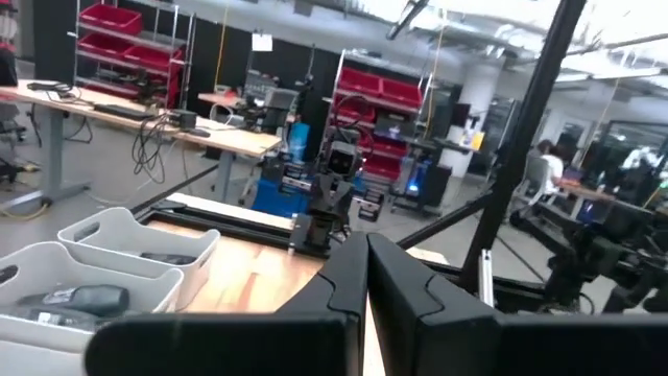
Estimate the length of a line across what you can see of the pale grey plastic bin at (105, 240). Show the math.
Actual size ≈ 20.7 cm
Opposite edges: (89, 217), (208, 275)
Size in pixels = √((208 − 89)² + (275 − 217)²) = 132 px
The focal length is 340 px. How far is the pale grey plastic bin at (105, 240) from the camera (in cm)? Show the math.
Depth = focal length × actual size ÷ size in pixels = 340 × 20.7 ÷ 132 = 53.3 cm
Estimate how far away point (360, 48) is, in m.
4.296
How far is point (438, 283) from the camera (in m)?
0.070
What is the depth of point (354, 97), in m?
3.802
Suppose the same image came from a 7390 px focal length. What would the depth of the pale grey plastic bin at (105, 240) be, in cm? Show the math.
Depth = focal length × actual size ÷ size in pixels = 7390 × 20.7 ÷ 132 = 1158.9 cm
